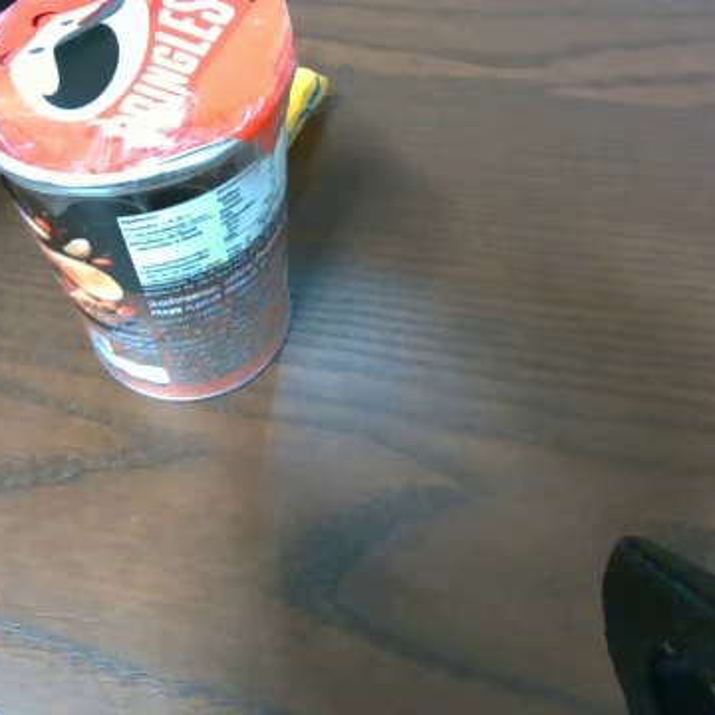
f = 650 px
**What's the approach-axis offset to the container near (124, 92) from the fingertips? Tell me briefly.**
5.9 cm more.

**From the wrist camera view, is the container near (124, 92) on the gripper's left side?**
yes

